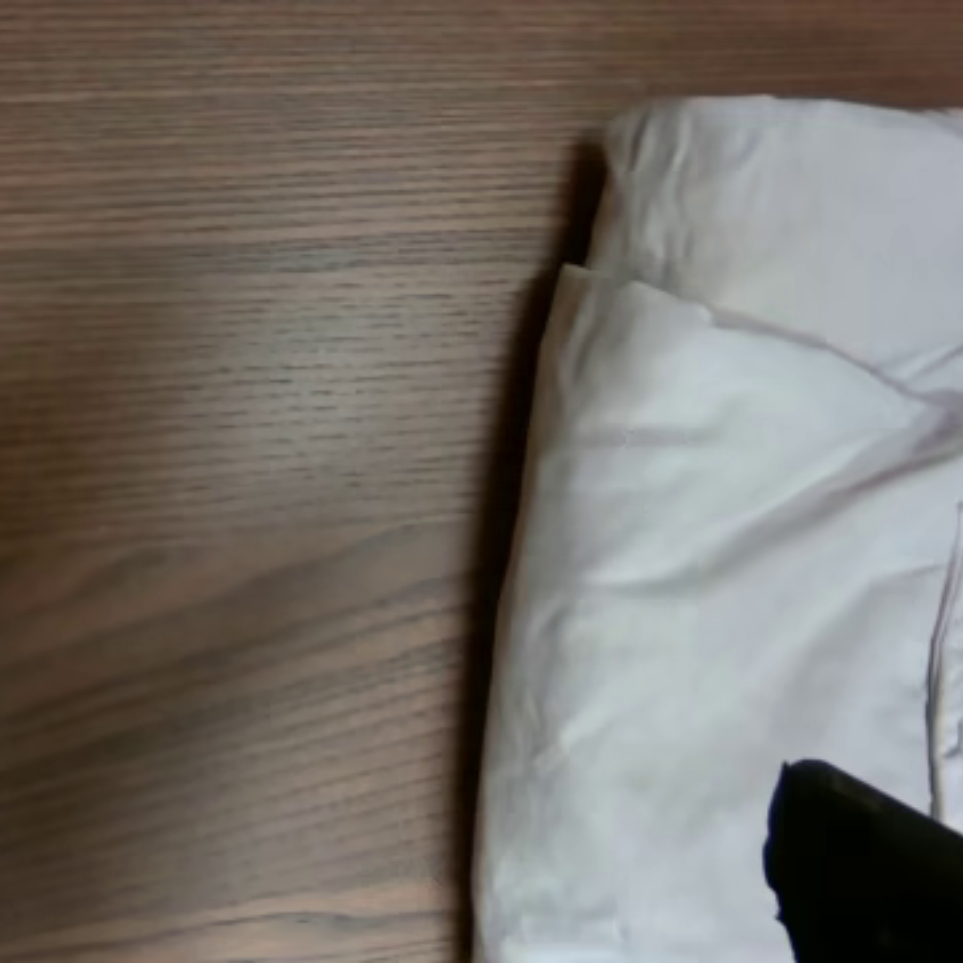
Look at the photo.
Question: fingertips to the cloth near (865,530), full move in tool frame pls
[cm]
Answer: Right 15.5 centimeters; down 5.6 centimeters; forward 16.0 centimeters.

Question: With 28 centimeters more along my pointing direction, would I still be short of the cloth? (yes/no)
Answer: No.

